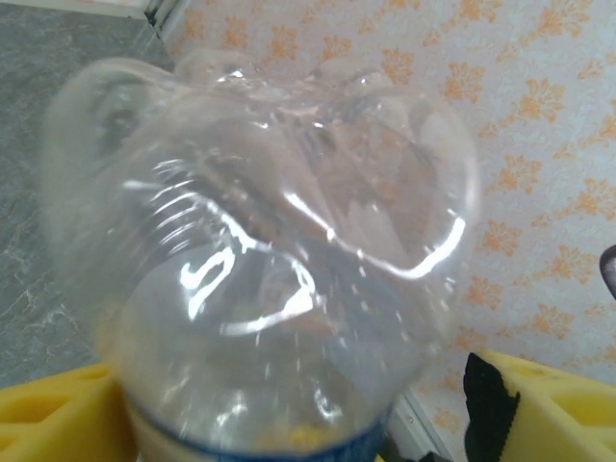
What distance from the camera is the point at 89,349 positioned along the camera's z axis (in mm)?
373

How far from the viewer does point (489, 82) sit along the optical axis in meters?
0.479

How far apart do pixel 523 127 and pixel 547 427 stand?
0.508 metres

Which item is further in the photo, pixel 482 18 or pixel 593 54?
pixel 482 18

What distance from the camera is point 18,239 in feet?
1.211

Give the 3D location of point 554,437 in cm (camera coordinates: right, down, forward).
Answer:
(4.0, 3.3, 6.0)

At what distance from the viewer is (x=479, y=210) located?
529 mm

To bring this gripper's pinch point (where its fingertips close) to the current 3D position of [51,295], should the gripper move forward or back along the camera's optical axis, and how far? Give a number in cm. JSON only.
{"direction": "forward", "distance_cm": 27.6}

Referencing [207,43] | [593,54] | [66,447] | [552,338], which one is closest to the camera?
[66,447]

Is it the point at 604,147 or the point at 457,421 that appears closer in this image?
the point at 604,147

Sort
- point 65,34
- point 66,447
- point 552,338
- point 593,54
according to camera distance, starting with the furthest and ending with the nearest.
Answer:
1. point 552,338
2. point 65,34
3. point 593,54
4. point 66,447

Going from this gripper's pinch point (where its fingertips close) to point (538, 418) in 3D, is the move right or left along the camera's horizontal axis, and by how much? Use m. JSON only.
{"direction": "right", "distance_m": 0.039}

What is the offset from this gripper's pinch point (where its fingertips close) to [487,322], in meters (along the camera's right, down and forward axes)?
(0.290, 0.109, 0.500)

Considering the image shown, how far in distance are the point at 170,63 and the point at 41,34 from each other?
189 millimetres

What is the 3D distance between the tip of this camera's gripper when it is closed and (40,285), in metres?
0.376

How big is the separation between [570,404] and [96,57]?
633 mm

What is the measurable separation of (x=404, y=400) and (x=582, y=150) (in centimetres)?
49.5

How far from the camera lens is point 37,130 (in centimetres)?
42.6

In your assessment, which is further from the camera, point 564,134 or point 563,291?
point 563,291

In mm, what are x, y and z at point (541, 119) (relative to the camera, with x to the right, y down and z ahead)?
(296, -139, 465)

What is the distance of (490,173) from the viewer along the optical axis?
0.516m

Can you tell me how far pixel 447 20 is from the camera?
0.477m

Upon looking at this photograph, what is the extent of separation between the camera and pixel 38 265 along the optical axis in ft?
1.223

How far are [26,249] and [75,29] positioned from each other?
1.108ft

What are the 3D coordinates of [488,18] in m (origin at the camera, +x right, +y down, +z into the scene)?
(0.225, -0.259, 0.455)

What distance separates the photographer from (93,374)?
0.080 metres

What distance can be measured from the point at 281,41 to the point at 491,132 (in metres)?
0.345
